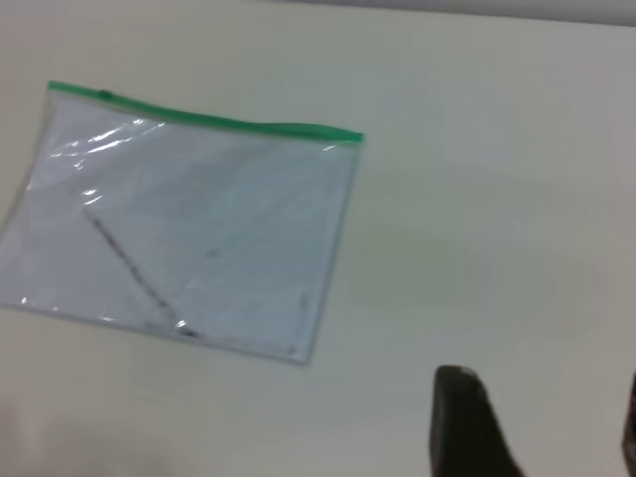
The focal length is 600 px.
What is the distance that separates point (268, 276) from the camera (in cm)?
51.5

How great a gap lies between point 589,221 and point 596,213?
0.033ft

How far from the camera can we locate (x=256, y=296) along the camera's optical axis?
1.667 feet

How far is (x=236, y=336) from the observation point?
0.495 metres

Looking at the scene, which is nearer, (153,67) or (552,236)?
(552,236)

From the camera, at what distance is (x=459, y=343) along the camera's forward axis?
1.563 feet

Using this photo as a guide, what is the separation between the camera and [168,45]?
0.650 meters

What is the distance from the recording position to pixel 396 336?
19.06 inches

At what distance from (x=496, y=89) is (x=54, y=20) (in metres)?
0.487

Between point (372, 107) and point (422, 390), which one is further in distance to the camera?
point (372, 107)

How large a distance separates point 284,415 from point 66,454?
171 mm

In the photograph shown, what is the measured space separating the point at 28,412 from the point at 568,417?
41.4 centimetres

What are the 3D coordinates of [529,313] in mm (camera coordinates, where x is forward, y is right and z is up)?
(479, 171, -55)

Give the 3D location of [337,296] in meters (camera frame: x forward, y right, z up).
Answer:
(0.503, 0.021, -0.044)

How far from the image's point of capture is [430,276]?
50.2 cm

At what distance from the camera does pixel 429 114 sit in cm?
57.4

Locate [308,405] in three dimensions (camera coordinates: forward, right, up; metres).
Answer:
(0.468, -0.003, -0.125)

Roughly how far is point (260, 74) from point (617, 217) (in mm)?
359

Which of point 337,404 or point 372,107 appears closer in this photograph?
point 337,404

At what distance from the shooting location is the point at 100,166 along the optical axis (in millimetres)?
582

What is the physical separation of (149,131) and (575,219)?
40.1 cm
